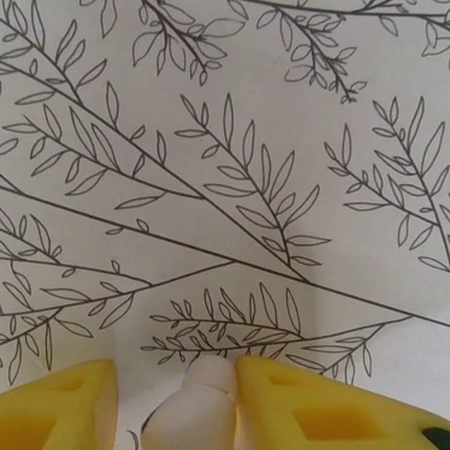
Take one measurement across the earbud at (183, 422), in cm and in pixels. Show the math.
True size ≈ 1.6 cm
Opposite edges: (144, 422), (235, 422)
Apparent size = 235 - 144 = 91 px
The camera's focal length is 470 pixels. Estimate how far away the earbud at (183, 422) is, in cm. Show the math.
Distance from the camera = focal length * true size / apparent size = 470 * 1.6 / 91 = 8.3 cm
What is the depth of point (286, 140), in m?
0.087
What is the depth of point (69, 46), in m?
0.081
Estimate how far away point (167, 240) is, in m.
0.089
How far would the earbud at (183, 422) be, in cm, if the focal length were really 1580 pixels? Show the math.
Distance from the camera = focal length * true size / apparent size = 1580 * 1.6 / 91 = 27.8 cm
